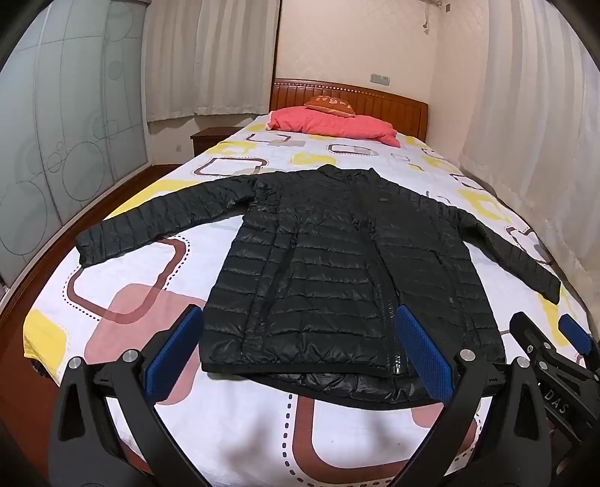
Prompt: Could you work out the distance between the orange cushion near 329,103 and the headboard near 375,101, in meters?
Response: 0.54

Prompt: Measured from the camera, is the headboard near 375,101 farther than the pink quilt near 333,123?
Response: yes

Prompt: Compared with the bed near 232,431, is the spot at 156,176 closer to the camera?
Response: no

